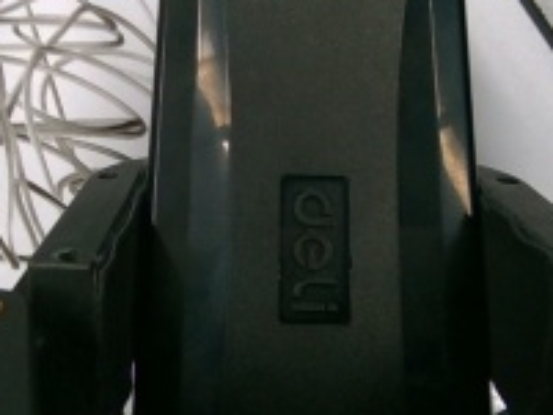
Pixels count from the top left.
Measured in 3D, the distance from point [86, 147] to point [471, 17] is 9.7 cm.
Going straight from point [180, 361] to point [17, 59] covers 9.4 cm.
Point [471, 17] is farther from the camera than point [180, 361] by 7.3 cm.
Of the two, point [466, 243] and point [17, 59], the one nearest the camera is point [466, 243].
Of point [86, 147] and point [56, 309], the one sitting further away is point [86, 147].
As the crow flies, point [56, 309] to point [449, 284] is 4.6 cm.
